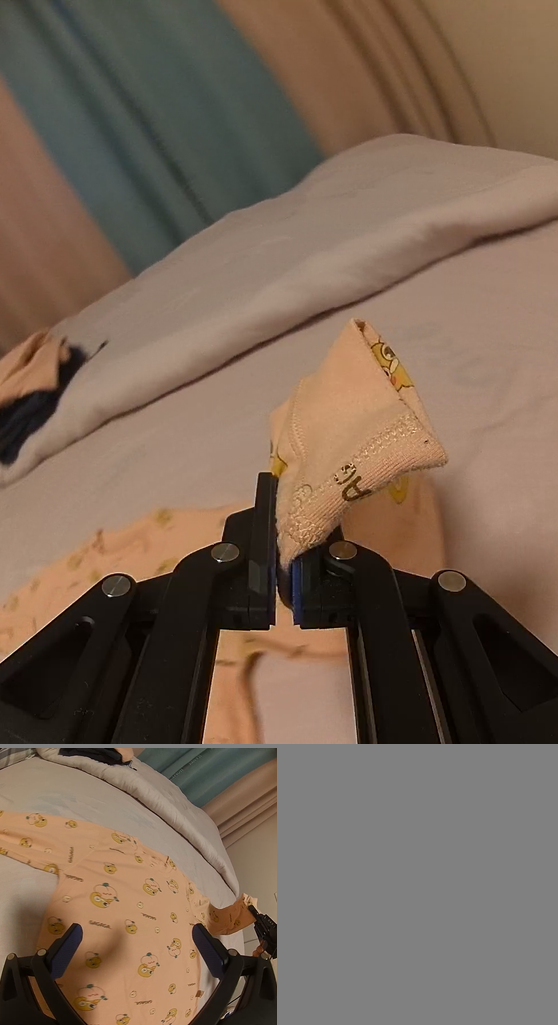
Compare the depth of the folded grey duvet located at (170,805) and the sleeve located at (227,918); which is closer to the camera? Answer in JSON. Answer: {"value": "sleeve"}
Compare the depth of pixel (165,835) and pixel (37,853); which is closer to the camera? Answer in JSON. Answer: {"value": "pixel (37,853)"}
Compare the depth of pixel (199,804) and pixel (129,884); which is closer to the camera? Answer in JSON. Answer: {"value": "pixel (129,884)"}
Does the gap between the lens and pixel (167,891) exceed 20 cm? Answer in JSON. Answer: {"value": true}
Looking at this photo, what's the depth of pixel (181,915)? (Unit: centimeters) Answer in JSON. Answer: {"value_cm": 29.1}
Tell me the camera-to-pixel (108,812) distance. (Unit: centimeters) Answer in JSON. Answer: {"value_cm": 31.7}
